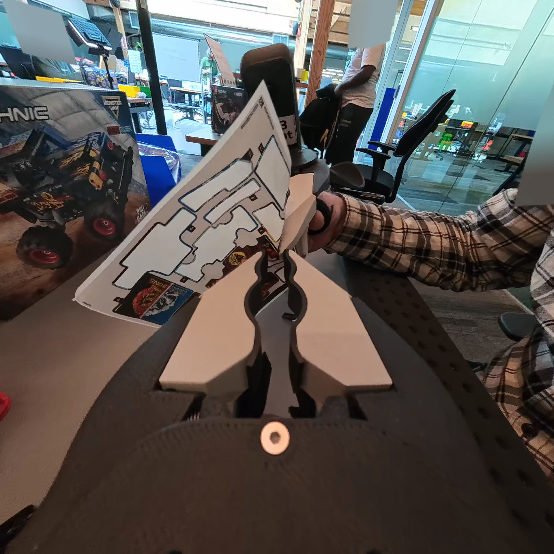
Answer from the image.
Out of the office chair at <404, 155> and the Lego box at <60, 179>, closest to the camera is the Lego box.
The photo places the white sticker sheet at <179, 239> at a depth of 4 inches.
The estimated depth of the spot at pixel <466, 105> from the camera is 114 inches.
